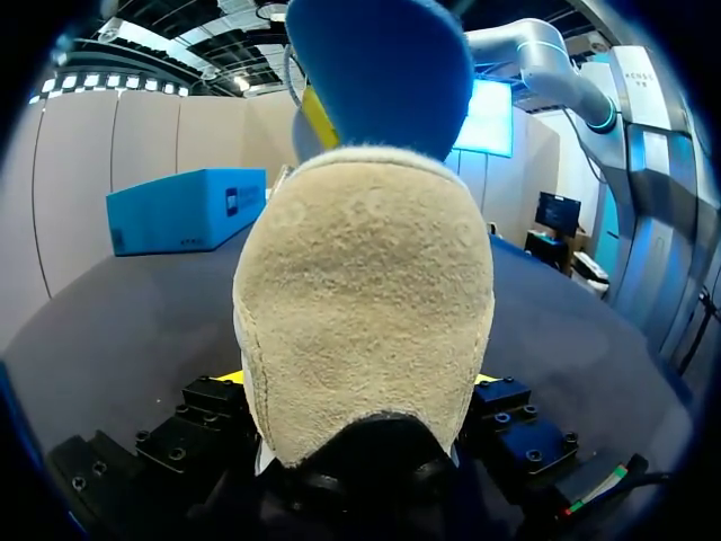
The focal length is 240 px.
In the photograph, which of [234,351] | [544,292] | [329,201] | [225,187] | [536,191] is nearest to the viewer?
[329,201]

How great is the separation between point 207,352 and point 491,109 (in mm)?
2085

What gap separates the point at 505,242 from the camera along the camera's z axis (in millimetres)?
505

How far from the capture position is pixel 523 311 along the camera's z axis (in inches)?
8.56

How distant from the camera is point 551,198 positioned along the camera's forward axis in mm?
1773

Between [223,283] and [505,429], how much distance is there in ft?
0.938

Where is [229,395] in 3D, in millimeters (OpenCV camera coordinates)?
(-42, 39, 63)

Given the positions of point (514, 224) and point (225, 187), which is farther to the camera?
point (514, 224)

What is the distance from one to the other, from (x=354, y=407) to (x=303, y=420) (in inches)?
0.57

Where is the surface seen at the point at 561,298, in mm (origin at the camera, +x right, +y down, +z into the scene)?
(290, 31, 247)

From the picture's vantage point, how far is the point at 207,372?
0.419ft

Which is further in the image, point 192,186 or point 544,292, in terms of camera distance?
point 192,186

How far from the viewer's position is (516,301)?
0.784ft

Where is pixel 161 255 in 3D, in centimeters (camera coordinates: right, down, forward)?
(-36.3, -3.9, 32.9)

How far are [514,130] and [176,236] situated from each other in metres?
2.717

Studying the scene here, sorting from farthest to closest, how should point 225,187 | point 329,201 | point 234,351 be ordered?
1. point 225,187
2. point 234,351
3. point 329,201

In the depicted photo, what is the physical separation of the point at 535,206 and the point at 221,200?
281.5cm

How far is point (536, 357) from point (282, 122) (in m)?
2.710

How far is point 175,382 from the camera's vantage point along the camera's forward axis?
112 millimetres

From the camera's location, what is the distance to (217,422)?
0.053 metres

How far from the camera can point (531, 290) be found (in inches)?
10.60

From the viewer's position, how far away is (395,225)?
0.154 feet

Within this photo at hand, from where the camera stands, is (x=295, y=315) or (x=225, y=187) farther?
(x=225, y=187)
